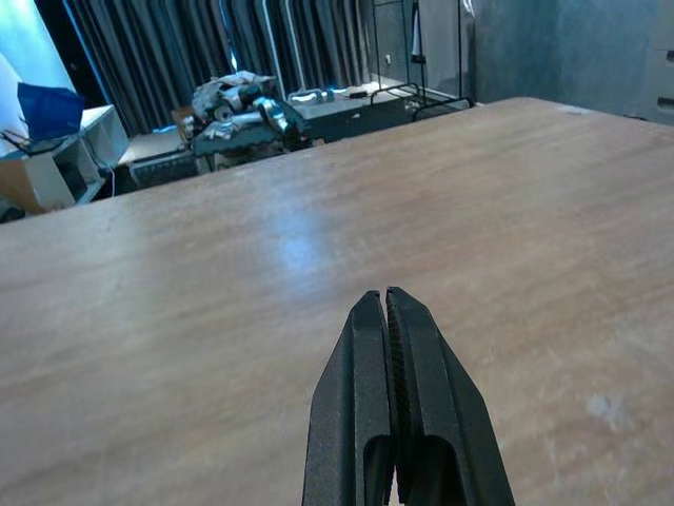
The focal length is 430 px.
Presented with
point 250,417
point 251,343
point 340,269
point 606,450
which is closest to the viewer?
point 606,450

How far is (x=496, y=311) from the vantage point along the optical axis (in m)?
0.272

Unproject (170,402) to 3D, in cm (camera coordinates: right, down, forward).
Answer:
(-9.9, 9.2, 25.3)

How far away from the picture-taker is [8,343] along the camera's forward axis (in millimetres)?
343

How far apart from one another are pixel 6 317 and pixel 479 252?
1.363 feet

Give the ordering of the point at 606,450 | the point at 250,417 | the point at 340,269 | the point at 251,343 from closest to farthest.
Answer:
the point at 606,450, the point at 250,417, the point at 251,343, the point at 340,269

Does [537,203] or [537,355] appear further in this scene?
[537,203]

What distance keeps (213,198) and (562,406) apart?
0.473 meters

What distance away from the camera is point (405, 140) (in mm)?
648

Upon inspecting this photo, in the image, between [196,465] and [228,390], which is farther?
[228,390]

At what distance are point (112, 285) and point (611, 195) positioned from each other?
469mm

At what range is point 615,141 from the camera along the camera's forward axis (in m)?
0.501

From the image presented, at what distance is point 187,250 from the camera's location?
0.439m

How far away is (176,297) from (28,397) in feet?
0.391

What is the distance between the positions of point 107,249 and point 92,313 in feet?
0.457

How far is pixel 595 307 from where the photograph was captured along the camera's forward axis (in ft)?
0.857

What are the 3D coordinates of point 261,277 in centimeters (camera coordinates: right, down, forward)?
(-6.4, 2.6, 36.2)

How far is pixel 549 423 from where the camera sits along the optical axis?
7.82 inches

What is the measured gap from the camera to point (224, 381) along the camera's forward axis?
261 mm

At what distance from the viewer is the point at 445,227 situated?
0.385 meters

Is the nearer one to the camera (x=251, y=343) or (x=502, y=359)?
(x=502, y=359)

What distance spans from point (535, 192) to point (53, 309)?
0.463m

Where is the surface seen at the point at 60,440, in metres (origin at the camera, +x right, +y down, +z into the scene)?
(-0.157, 0.109, 0.241)
